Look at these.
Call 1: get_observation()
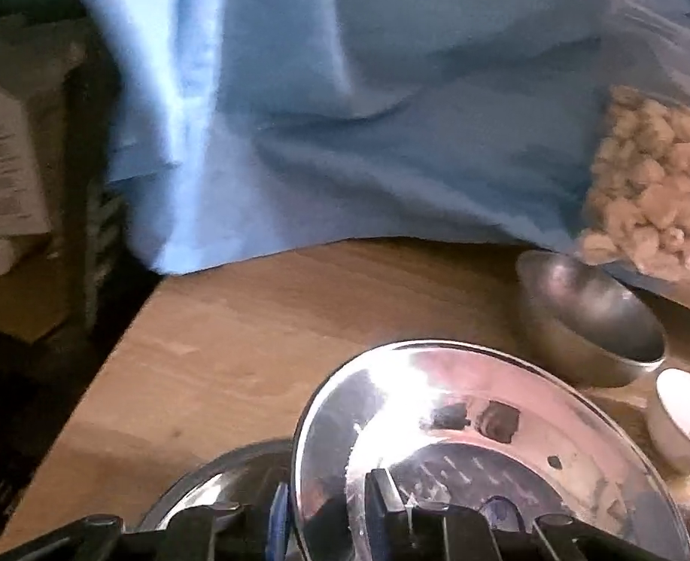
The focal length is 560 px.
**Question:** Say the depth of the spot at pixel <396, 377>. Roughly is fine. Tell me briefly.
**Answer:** Roughly 19 centimetres from the viewpoint.

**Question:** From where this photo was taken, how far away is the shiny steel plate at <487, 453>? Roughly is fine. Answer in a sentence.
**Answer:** The depth is 18 centimetres.

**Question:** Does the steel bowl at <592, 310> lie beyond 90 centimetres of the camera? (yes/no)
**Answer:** no

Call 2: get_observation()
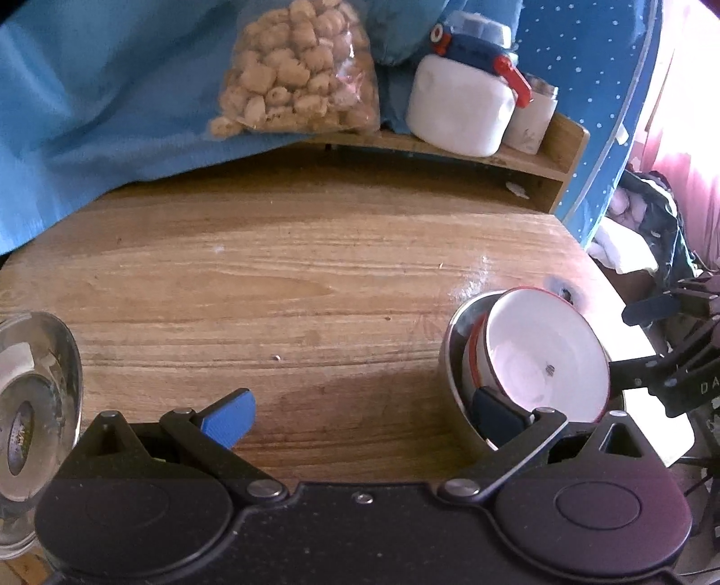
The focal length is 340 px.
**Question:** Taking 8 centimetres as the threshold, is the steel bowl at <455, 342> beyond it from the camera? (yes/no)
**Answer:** yes

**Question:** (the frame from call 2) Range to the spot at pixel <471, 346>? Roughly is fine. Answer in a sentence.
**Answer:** Its depth is about 16 centimetres.

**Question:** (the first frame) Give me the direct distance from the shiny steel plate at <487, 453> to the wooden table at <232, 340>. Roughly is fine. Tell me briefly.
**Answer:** Best guess: 17 centimetres.

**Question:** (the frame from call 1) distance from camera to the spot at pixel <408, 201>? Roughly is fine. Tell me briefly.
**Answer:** Somewhere near 41 centimetres.

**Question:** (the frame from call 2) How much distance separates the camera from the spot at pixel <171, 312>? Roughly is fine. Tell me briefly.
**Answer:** 21 centimetres from the camera.

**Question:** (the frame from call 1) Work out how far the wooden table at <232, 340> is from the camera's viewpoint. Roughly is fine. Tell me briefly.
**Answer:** Estimated at 31 centimetres.

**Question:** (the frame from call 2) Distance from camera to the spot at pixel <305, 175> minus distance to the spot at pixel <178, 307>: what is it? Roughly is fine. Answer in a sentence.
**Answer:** The spot at pixel <305, 175> sits 15 centimetres further back.

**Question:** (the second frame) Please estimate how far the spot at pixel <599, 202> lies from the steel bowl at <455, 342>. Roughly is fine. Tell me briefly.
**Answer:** About 54 centimetres, straight-line.

